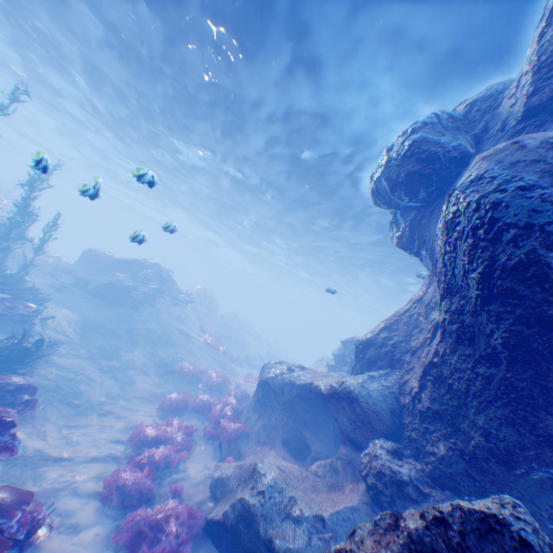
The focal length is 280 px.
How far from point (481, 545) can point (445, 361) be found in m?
3.40

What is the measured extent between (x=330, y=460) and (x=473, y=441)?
398 centimetres

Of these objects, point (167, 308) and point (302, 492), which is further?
point (167, 308)

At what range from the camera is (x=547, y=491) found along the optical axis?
4219mm

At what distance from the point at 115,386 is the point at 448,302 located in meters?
13.4

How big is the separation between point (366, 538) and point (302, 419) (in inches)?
288

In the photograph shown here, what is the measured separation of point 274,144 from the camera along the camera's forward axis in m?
14.8

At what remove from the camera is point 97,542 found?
591 centimetres

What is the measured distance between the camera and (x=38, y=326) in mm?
12617

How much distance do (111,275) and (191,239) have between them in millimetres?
40038

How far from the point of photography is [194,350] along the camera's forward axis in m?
18.2

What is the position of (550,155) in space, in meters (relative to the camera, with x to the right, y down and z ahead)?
(4.02, -1.78, 4.05)

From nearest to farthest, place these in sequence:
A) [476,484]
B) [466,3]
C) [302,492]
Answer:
[476,484], [302,492], [466,3]

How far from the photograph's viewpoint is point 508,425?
13.5ft

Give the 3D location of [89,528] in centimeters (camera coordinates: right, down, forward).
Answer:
(-417, 562, 616)

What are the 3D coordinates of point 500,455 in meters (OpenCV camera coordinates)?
(3.47, 2.77, 4.27)

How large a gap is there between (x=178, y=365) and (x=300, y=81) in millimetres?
14473

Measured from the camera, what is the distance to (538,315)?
3584 millimetres

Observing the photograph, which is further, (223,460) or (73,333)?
(73,333)

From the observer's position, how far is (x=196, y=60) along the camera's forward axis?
38.0ft

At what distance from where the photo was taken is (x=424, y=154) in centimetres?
679

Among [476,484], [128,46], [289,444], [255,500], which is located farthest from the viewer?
[128,46]

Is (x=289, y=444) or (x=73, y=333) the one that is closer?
(x=289, y=444)
